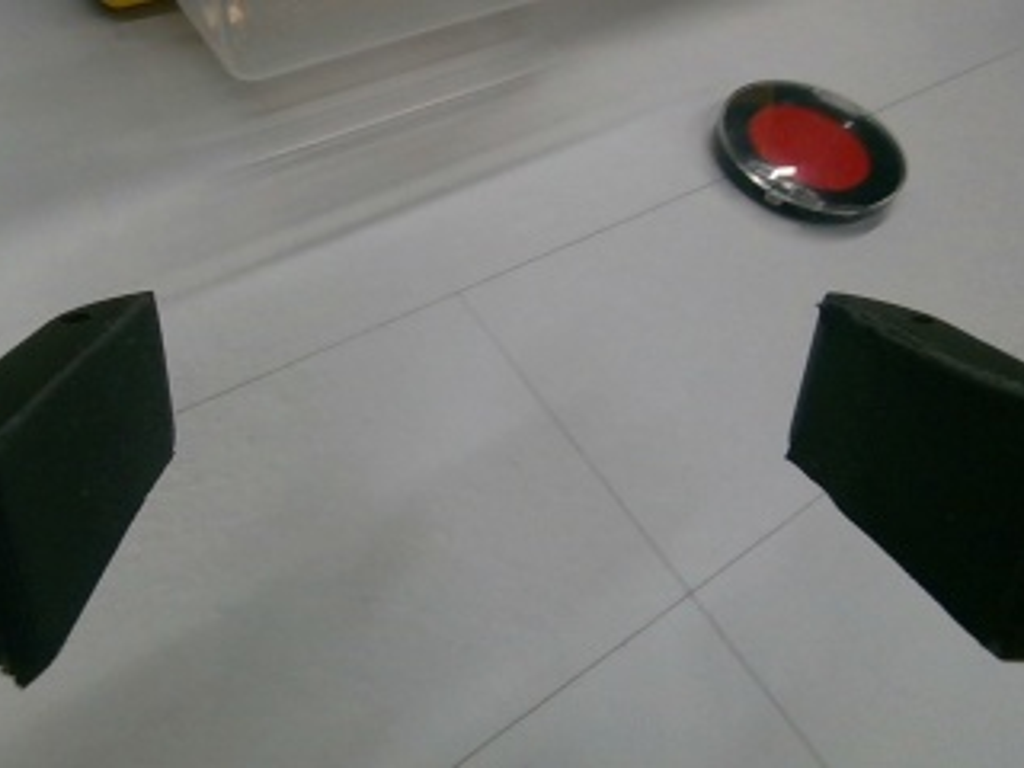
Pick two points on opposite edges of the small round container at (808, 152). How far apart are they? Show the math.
Physical size ≈ 6.0 cm
Edge pixels: (718, 124), (900, 184)
Size in the image = sqrt((900 - 718)^2 + (184 - 124)^2) = 192 px
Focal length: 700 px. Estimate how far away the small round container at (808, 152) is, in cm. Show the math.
Distance from the camera = focal length * physical size / size in the image = 700 * 6.0 / 192 = 21.9 cm
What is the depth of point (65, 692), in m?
0.125
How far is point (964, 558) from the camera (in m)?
0.071
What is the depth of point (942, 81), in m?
0.269
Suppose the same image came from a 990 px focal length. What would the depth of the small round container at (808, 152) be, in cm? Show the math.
Distance from the camera = focal length * physical size / size in the image = 990 * 6.0 / 192 = 30.9 cm
